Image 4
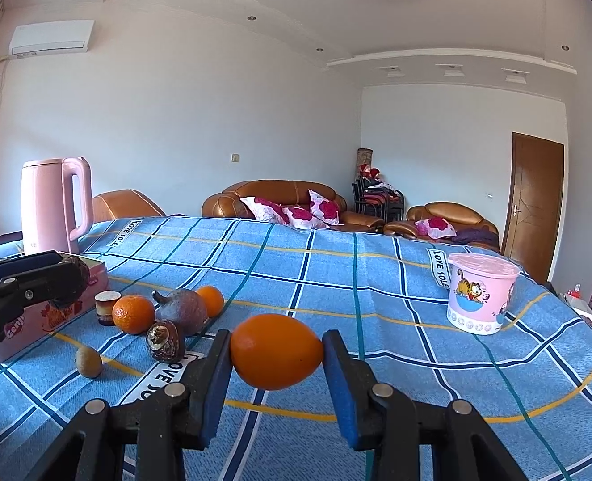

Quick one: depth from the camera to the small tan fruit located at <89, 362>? 0.154 metres
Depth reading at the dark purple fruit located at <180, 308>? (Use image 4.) 0.226 metres
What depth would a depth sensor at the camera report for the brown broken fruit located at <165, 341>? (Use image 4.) 0.194 metres
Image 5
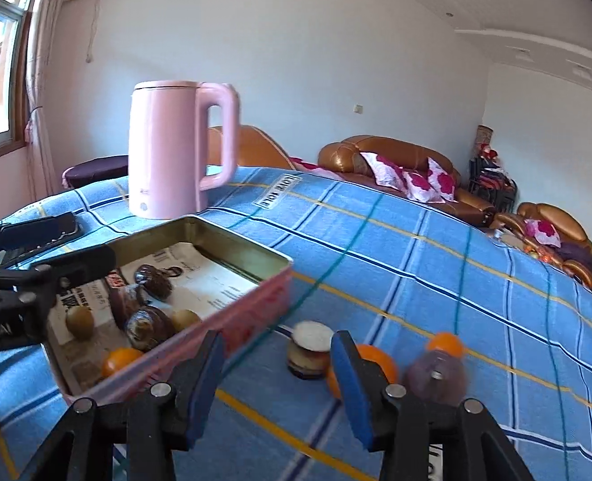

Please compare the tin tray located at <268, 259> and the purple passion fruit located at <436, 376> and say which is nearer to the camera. The purple passion fruit
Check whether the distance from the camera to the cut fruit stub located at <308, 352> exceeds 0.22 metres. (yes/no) No
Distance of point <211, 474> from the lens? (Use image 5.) 0.102 metres
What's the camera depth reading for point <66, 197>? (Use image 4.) 0.403 metres
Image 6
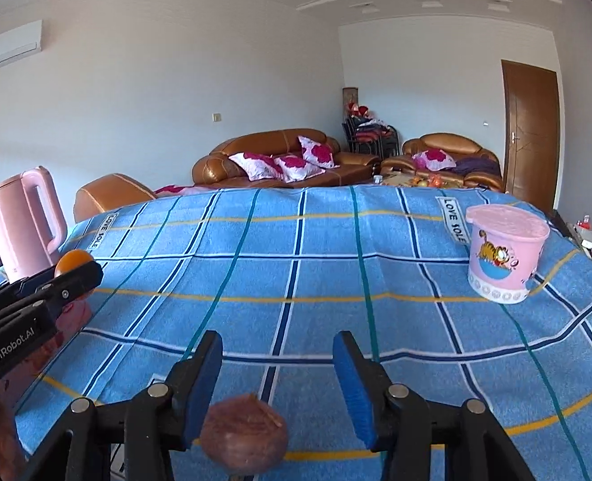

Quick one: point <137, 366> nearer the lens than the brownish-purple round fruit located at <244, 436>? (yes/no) No
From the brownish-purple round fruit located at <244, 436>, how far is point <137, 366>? 0.147 metres
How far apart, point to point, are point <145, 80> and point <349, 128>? 2.807 metres
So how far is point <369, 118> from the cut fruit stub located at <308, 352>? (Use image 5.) 2.927 metres
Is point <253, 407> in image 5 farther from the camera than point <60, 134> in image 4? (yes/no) No
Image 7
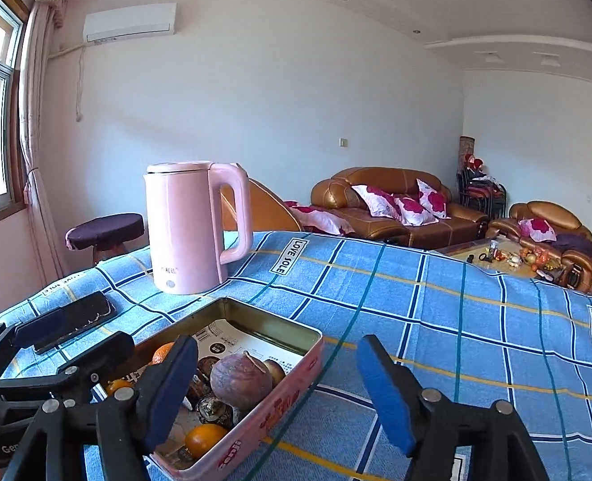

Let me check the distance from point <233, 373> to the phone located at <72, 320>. 0.316 metres
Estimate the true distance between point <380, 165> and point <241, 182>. 2.939 metres
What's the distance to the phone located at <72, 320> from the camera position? 0.301 metres
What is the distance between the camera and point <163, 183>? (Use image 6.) 2.327 metres
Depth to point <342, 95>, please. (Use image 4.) 3.964 metres
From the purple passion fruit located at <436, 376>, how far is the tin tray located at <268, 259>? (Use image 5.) 0.170 metres
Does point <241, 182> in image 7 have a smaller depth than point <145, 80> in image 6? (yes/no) Yes
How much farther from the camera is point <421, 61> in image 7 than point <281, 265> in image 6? 2.647 metres
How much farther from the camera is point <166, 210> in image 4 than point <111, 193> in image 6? 1.323 metres
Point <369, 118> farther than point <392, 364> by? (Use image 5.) 2.474 metres
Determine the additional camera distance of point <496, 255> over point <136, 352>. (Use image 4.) 0.221 metres
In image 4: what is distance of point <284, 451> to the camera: 0.127 metres
